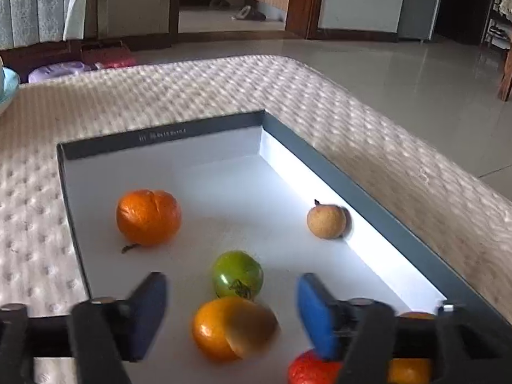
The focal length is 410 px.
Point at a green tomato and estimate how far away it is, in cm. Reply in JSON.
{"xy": [238, 275], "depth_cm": 20.7}
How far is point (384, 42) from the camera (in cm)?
292.9
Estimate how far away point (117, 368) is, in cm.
7.1
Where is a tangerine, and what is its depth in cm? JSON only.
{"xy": [147, 216], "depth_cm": 23.6}
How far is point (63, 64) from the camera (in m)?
1.58
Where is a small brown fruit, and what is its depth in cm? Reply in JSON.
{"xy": [325, 221], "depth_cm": 26.0}
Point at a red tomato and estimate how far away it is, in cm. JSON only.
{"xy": [307, 378], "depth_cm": 15.4}
